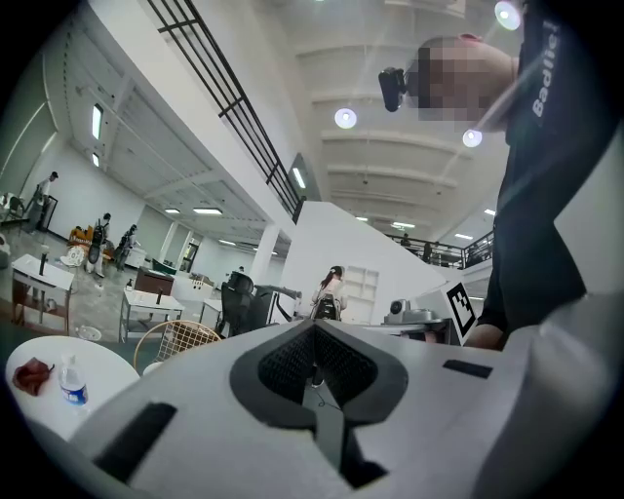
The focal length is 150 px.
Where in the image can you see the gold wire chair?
(175,341)

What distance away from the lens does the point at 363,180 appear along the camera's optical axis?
18.477 feet

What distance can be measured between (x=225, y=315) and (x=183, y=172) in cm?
298.3

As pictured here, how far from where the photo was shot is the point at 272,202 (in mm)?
2907

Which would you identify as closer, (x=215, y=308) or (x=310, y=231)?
(x=215, y=308)

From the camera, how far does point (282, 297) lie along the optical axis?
7.371 feet

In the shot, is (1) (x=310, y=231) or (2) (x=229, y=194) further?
(1) (x=310, y=231)

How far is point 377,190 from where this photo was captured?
586.5cm

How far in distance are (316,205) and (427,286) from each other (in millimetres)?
3551

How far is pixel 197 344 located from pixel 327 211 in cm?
387.4

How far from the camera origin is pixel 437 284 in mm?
2776

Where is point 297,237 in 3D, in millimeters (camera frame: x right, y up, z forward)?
(-400, 282, 3923)

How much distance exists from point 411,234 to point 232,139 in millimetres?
9037

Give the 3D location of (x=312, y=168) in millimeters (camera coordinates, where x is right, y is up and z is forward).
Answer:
(-9, 2650, 4531)

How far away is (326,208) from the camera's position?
406.0 centimetres

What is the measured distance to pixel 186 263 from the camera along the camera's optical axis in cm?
568.4

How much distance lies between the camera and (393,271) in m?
3.04

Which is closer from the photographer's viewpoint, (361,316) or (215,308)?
(215,308)
